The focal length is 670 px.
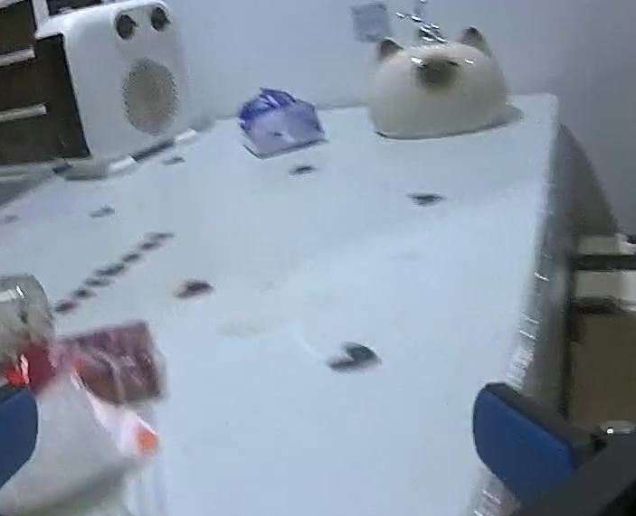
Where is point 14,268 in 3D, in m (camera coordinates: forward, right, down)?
(0.625, -0.301, 0.013)

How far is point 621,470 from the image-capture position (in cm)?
8.0

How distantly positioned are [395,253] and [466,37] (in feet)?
1.29

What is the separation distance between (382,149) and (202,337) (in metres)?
0.42

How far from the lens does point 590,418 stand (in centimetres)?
84.7

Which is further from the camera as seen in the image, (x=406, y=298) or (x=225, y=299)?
(x=225, y=299)

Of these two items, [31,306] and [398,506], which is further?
[31,306]

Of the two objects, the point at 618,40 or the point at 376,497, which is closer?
the point at 376,497

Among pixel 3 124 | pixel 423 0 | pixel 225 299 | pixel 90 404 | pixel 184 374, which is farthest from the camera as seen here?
pixel 3 124

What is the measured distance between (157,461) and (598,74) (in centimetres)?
81.7

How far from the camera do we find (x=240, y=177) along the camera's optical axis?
2.549 feet

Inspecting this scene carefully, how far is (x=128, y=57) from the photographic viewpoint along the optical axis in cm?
89.3

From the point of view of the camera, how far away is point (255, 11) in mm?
1031

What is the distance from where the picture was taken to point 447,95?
2.515 ft

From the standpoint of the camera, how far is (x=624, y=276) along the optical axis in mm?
829

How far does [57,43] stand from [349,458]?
730 mm

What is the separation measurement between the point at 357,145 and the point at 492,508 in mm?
615

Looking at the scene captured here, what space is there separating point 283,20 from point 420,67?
13.40 inches

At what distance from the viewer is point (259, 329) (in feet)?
1.43

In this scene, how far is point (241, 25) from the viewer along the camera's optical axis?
3.448ft

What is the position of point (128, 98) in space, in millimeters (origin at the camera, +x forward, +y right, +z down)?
(902, -264, -224)

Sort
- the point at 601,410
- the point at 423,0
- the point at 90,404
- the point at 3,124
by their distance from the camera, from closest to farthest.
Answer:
the point at 90,404
the point at 601,410
the point at 423,0
the point at 3,124

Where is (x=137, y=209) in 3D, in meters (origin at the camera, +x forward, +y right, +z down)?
(0.732, -0.201, -0.054)
